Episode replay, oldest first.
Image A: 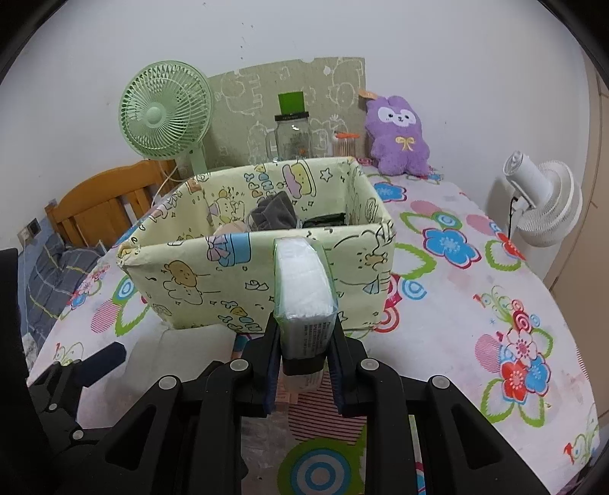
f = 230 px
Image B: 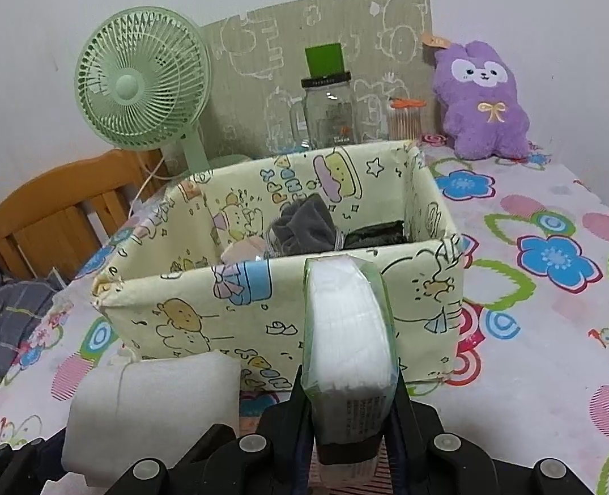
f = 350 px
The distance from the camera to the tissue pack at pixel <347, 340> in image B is 3.4 in.
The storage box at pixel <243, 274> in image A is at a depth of 5.6 in.
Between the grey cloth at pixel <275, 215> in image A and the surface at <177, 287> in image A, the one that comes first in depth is the surface at <177, 287> in image A.
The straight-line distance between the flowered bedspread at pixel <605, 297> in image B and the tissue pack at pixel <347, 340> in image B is 9.8 in.
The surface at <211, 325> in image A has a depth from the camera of 6.7 in.
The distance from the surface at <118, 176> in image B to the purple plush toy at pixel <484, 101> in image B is 28.5 in.
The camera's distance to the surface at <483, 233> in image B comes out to 11.8 in.
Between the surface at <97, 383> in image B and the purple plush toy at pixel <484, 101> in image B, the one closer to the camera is the surface at <97, 383> in image B.
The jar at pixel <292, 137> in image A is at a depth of 16.8 in.
